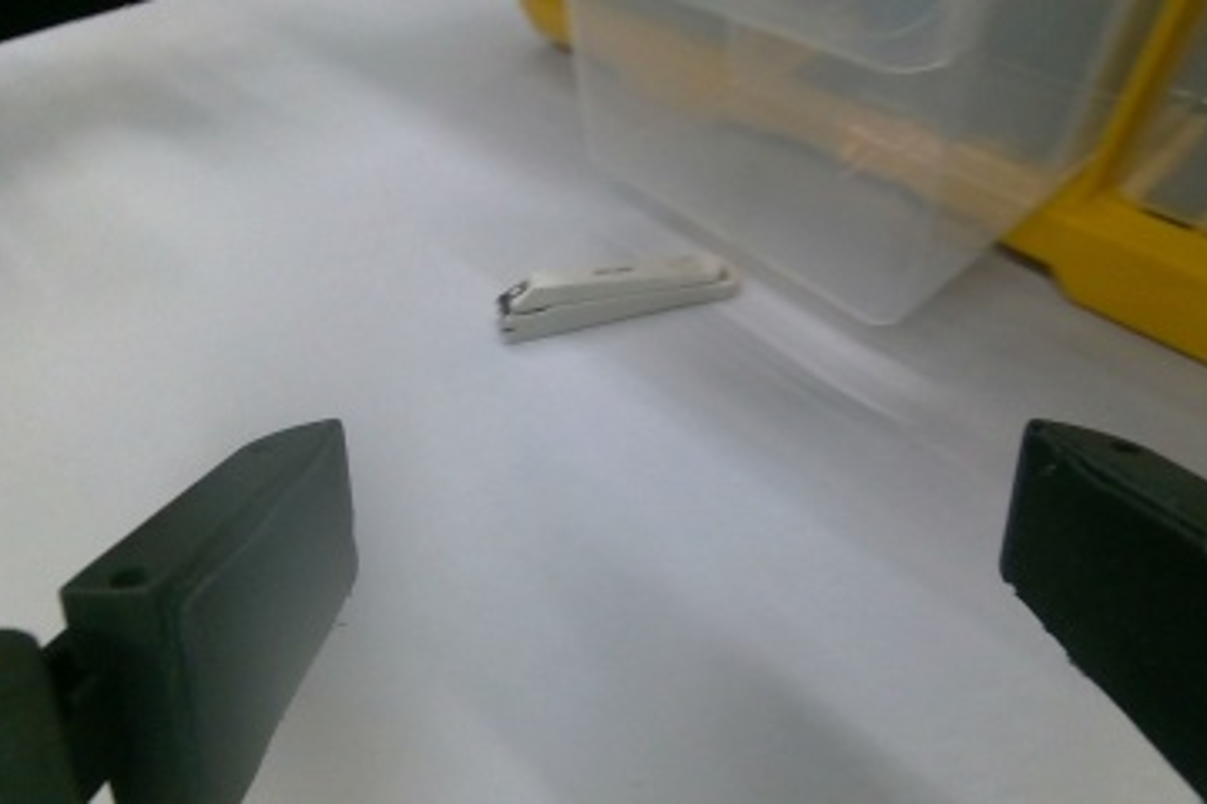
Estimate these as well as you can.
Query: how long is the nail clipper near (615,293)
Result: 7.0 cm.
Query: Width of the nail clipper near (615,293) please.
Result: 1.6 cm.
